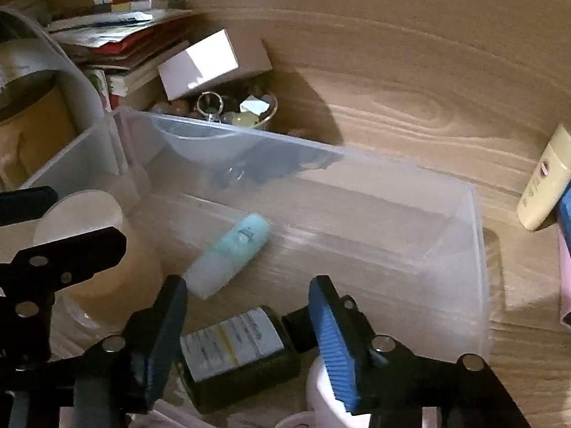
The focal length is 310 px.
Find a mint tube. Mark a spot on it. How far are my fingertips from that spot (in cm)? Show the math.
Where the fingertips would meet: at (248, 293), depth ≈ 12.9 cm
Mint tube: at (231, 253), depth ≈ 19.6 cm
Ahead = object depth − fingertip depth = 19.6 − 12.9 = 6.7 cm
Right of the fingertips ≈ -1.0 cm
Down from the fingertips ≈ -0.7 cm
Distance = √(ahead² + right² + down²) = √(6.7² + (-1.0)² + (-0.7)²) = 6.8 cm
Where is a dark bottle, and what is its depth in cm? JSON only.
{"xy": [241, 352], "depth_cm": 12.3}
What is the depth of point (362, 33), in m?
0.220
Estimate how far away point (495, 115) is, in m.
0.206
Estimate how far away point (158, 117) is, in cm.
21.1
